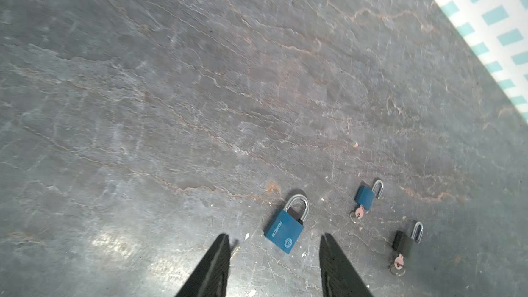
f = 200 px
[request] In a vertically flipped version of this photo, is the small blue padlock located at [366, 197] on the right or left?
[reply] right
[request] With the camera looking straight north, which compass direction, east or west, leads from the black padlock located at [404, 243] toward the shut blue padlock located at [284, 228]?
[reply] west
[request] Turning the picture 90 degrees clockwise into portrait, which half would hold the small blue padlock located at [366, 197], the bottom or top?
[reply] bottom
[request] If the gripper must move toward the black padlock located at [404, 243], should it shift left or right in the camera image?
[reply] right
